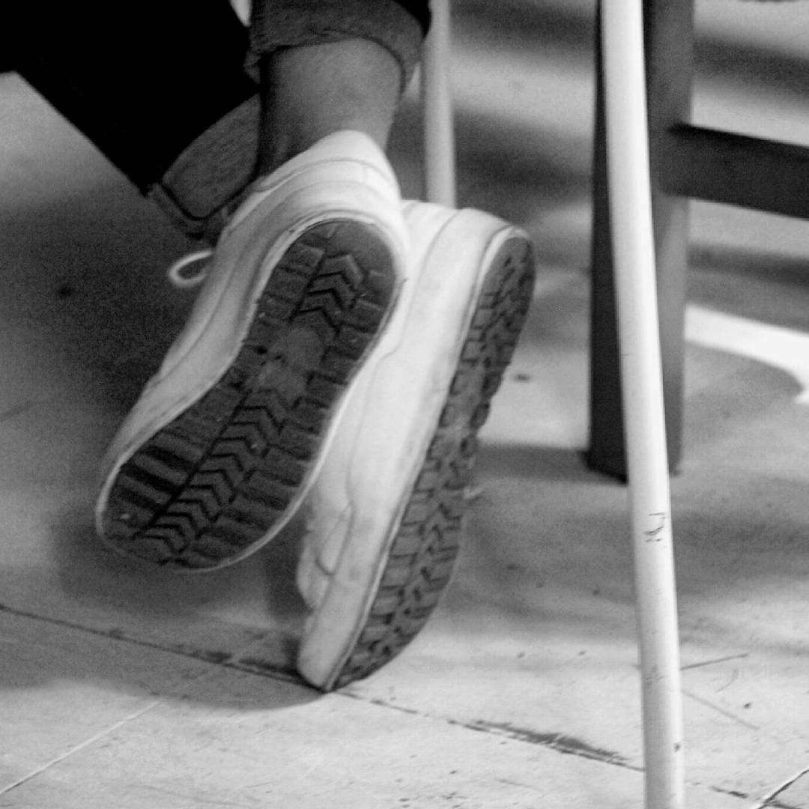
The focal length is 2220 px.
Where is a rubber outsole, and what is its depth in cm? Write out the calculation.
Position in the image: (443, 476)
Edges: (365, 676), (524, 243)
Apparent size = sqrt((524 - 365)**2 + (676 - 243)**2) = 461 px
Physical size ~ 23.5 cm
Depth = focal length * physical size / apparent size = 2220 * 23.5 / 461 = 113.2 cm
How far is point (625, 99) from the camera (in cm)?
92.5
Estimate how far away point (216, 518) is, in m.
1.09
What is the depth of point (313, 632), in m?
1.12
